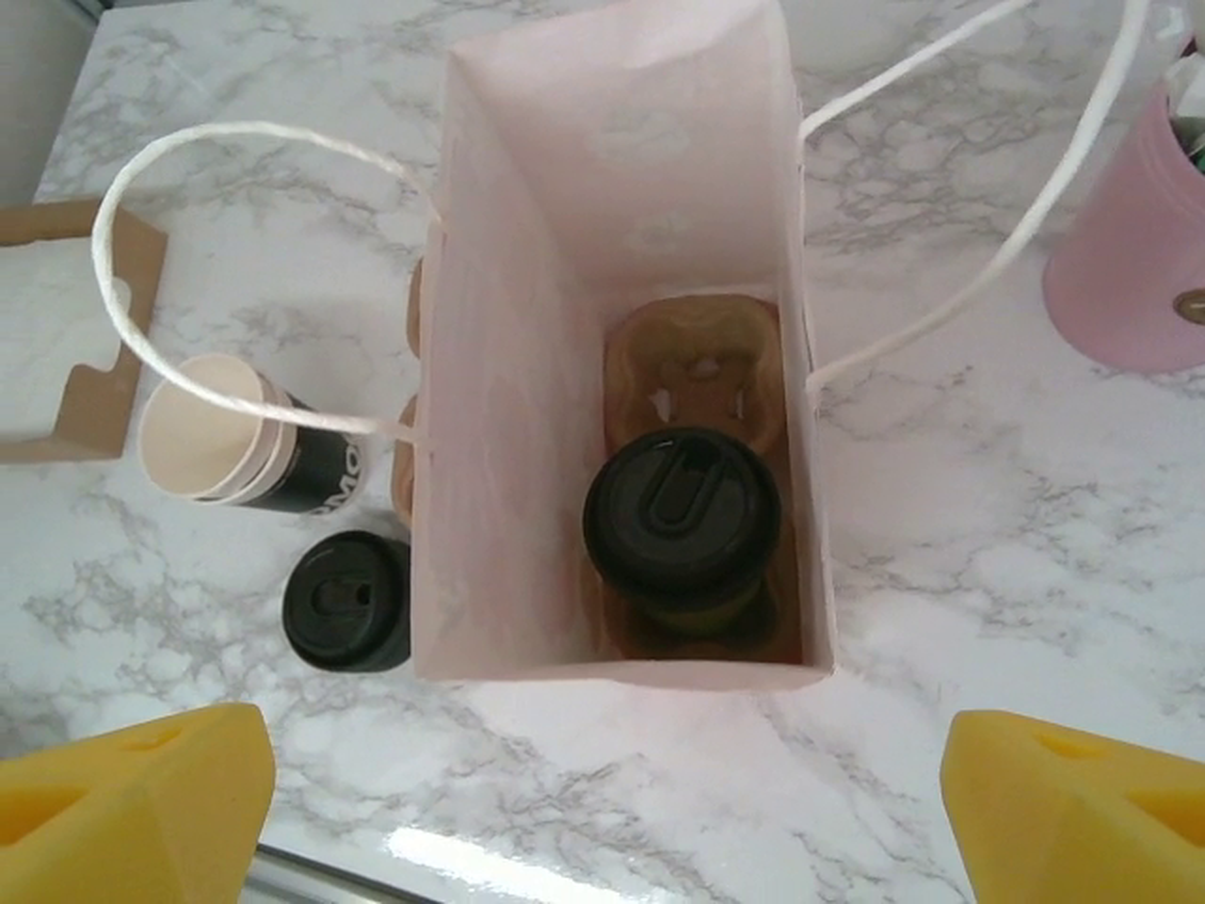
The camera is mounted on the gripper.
[request] Is the takeout coffee more than 18 centimetres wide from edge to edge?
[reply] Nope.
[request] How should the takeout coffee at (684, 518) be displaced, using the camera's left/right, up/down and forward/back directions, so that it sits where the pink container at (1140, 245) is? Report lengths in centimeters.
[reply] 20.6 centimetres right, 12.2 centimetres up, 1.0 centimetres forward.
[request] Judging by the image, which way, down or up, should the paper bag at (622, 208) go to reach the takeout coffee?
[reply] Down.
[request] If someone dragged the brown pulp carrier to the takeout coffee, would that drag bring the object closer to the camera or farther from it?
[reply] Closer.
[request] In the camera view, which way is the brown pulp carrier from the pink container at (1140, 245): left or right?
[reply] Left.
[request] Consider the paper bag at (622, 208). Is the pink container at (1140, 245) to its right or its left in the image?
[reply] Right.
[request] From the takeout coffee, is the brown pulp carrier down or up in the frame?
[reply] Up.
